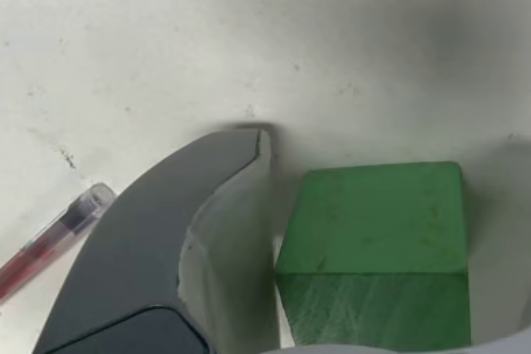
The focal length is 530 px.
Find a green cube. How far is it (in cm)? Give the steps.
Pixel: (370, 269)
Opposite edges: (278, 264), (466, 255)
Span in the image = √((466 - 278)² + (264 - 255)²) = 188 px
Actual span ≈ 3.9 cm
Distance = focal length · actual span / span in the image = 530 · 3.9 / 188 = 11.0 cm
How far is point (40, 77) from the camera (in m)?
0.15
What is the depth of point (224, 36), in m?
0.13
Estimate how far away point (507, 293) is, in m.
0.15
